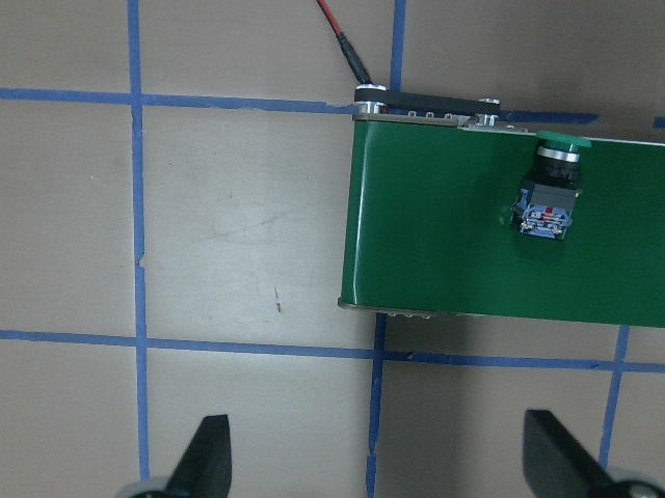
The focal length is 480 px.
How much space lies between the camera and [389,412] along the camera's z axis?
496 mm

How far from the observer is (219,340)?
0.49 meters

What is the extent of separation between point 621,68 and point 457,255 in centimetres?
23.5

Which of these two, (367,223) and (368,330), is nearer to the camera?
(367,223)

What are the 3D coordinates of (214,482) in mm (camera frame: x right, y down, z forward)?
(-32, 62, 128)

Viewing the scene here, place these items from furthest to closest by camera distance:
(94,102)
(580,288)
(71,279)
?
(71,279)
(94,102)
(580,288)

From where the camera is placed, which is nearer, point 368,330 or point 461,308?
point 461,308

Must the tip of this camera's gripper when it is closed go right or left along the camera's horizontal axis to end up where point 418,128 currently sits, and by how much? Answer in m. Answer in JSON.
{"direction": "right", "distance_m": 0.052}

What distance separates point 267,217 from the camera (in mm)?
463

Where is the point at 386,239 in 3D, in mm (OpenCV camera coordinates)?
(41, -10, 390)

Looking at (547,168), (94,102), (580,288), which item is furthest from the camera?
(94,102)

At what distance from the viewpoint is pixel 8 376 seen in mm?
499

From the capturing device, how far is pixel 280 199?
460 mm

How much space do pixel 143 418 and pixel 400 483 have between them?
279 mm

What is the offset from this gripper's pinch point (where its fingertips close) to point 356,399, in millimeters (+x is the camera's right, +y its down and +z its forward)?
(10, 96, 335)

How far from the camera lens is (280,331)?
48.4 cm

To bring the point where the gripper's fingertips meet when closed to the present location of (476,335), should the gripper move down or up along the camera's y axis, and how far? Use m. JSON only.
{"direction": "down", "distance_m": 0.027}

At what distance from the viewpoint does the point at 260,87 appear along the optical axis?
1.447 ft

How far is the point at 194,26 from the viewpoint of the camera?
0.43 m

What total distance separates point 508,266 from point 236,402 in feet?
0.99

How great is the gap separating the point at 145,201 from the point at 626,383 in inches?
20.01

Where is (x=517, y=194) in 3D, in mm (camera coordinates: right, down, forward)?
(145, -45, 382)

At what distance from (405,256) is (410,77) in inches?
6.66

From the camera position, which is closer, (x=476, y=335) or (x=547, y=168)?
(x=547, y=168)

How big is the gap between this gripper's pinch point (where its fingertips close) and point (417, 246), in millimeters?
244

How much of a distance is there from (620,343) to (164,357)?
457mm

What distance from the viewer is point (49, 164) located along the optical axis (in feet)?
1.50
